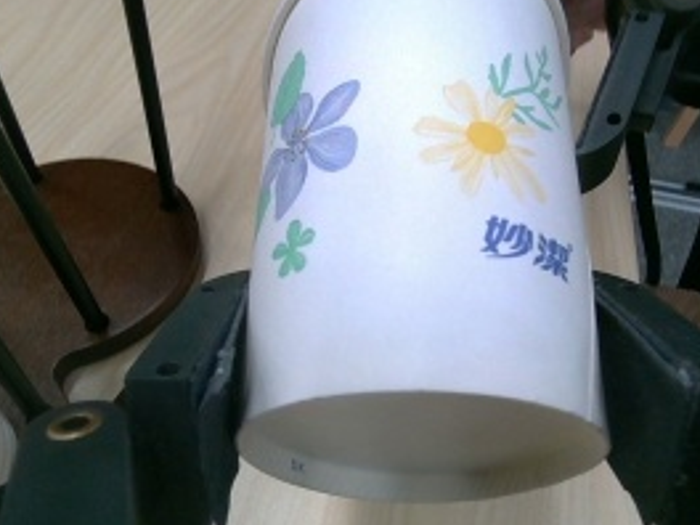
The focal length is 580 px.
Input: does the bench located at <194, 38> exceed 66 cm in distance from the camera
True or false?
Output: false
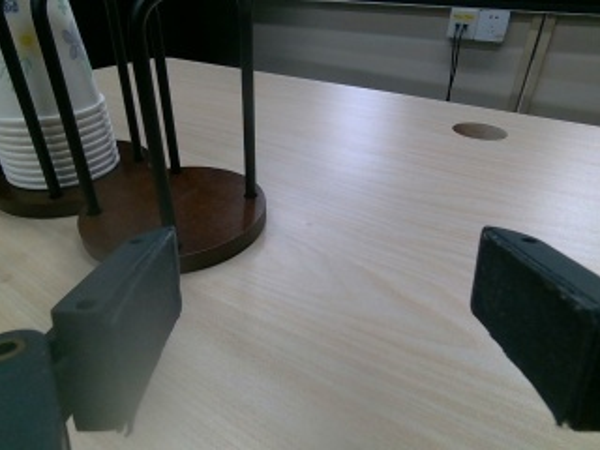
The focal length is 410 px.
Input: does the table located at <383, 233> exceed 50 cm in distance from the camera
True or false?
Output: false
